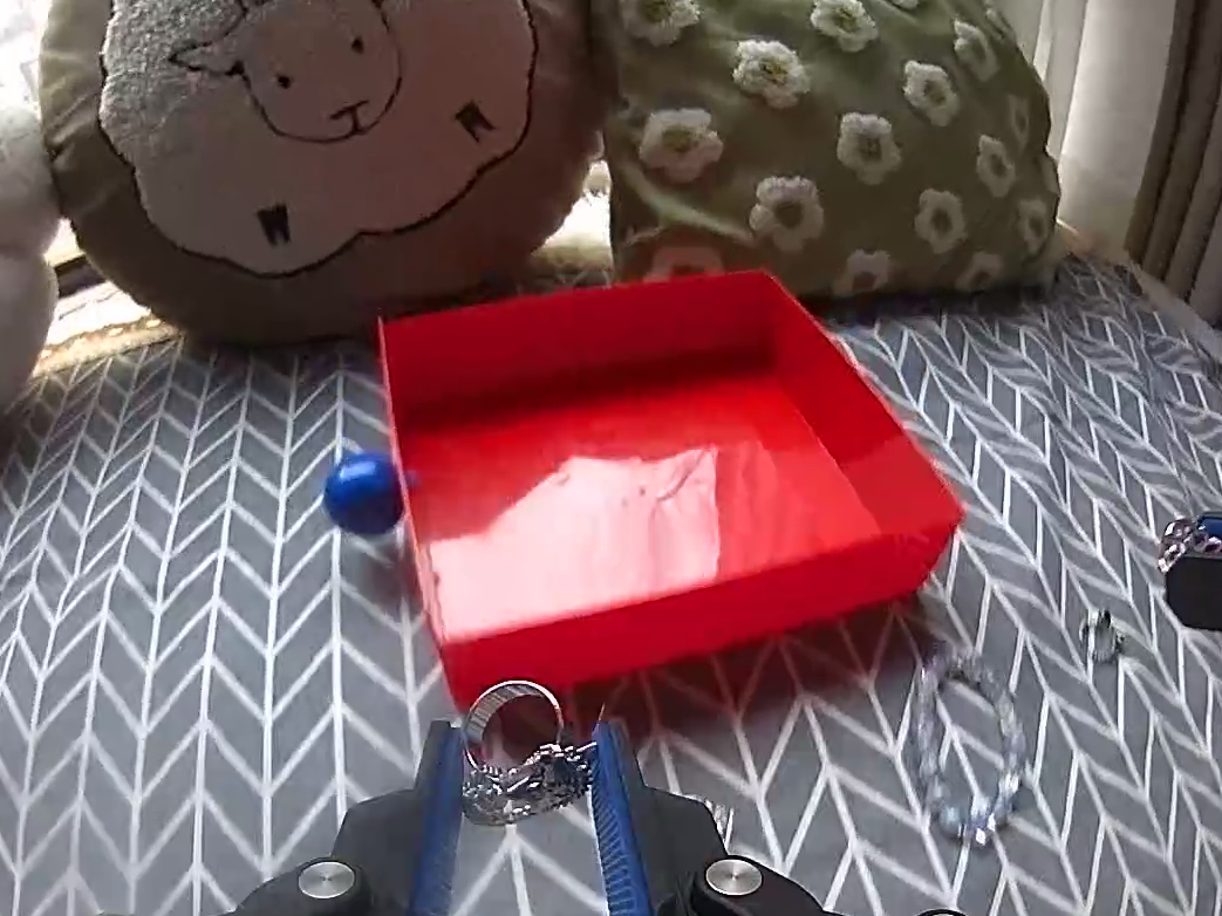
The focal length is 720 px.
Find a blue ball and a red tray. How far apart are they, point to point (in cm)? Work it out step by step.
Blue ball: at (363, 491), depth ≈ 27.1 cm
Red tray: at (869, 442), depth ≈ 28.7 cm
Difference in the image plane ≈ 21.6 cm
Depth difference = 28.7 - 27.1 = 1.6 cm
Straight-line distance = sqrt(difference in the image plane^2 + depth difference^2) = sqrt(21.6^2 + 1.6^2) = 21.7 cm
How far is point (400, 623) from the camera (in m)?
0.284
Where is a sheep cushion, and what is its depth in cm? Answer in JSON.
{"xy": [319, 67], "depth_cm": 29.5}
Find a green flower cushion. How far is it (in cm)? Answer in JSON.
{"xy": [823, 55], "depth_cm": 31.8}
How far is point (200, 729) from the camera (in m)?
0.258
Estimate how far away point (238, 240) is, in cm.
34.8
